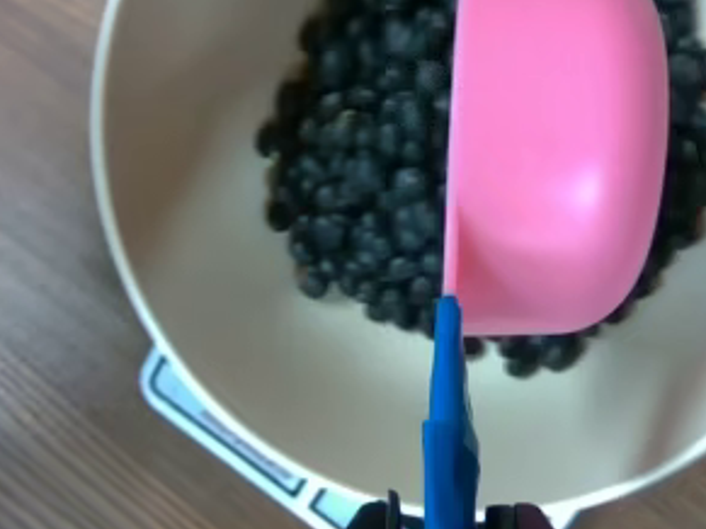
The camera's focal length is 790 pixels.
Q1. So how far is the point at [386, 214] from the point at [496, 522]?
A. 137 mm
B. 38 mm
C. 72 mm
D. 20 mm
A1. A. 137 mm

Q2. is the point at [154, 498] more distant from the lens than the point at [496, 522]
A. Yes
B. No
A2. A. Yes

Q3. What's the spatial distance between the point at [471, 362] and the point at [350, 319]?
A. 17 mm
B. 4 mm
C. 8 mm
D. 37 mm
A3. D. 37 mm

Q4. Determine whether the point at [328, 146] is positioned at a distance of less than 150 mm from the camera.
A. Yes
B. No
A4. B. No

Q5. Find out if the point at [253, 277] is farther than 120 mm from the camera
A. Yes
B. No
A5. A. Yes

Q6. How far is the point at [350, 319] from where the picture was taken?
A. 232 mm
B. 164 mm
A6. A. 232 mm

